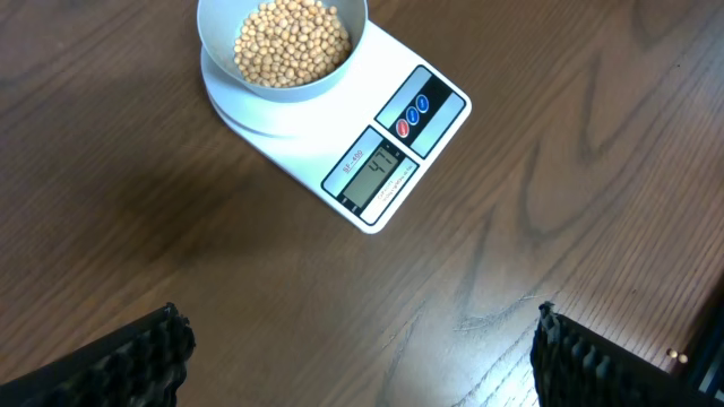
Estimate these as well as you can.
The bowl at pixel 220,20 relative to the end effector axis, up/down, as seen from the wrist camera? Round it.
I'd say 8 cm up.

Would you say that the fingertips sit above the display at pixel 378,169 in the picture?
No.

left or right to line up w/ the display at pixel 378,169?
My answer: right.

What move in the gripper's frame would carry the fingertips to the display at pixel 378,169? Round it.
It's 1 cm right, 4 cm down and 22 cm forward in the gripper's frame.

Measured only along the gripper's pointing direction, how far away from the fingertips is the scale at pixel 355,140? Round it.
The scale: 23 cm.

